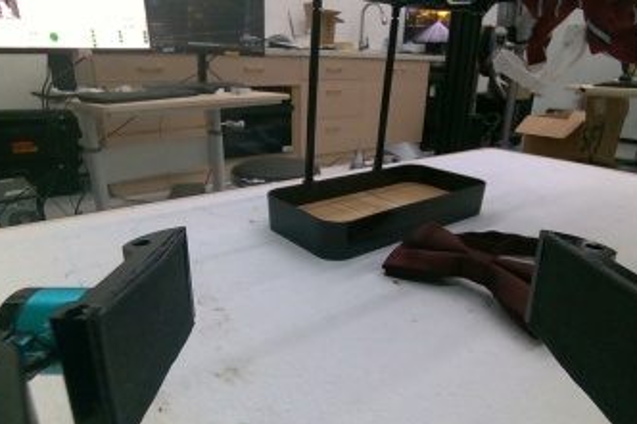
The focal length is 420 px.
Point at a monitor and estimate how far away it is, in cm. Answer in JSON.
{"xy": [194, 25], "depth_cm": 175.0}
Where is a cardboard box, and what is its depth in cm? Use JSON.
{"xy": [576, 135], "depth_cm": 205.5}
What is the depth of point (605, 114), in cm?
213.1
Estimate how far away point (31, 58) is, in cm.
252.4
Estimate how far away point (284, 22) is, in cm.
287.6
